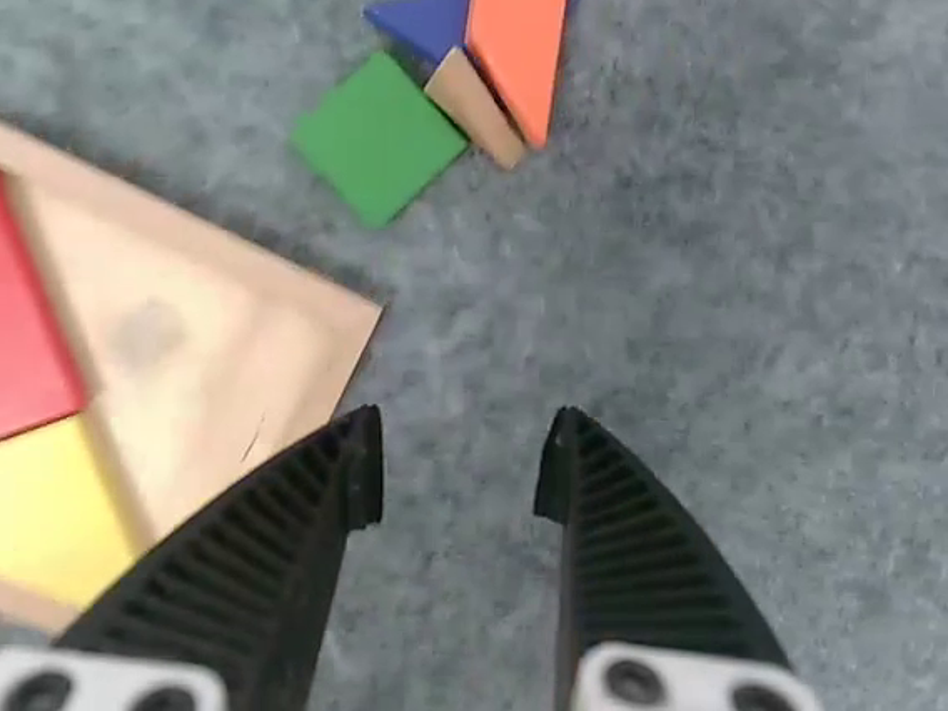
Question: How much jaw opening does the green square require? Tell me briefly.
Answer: Maybe 0.036 m.

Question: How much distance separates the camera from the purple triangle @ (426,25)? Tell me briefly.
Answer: Maybe 0.209 m.

